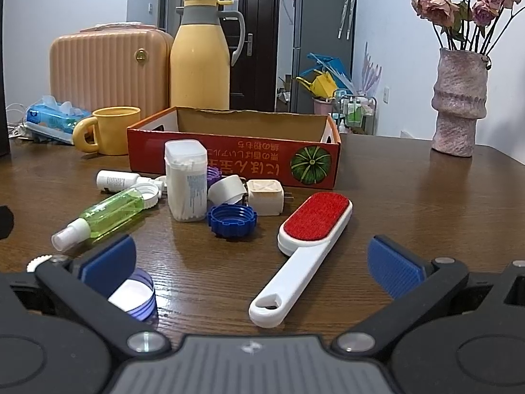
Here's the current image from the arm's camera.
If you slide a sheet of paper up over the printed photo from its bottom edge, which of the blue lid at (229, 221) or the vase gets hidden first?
The blue lid
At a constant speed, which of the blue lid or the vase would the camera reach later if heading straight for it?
The vase
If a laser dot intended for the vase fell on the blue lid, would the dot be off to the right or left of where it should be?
Left
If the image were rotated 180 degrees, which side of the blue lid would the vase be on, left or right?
Left
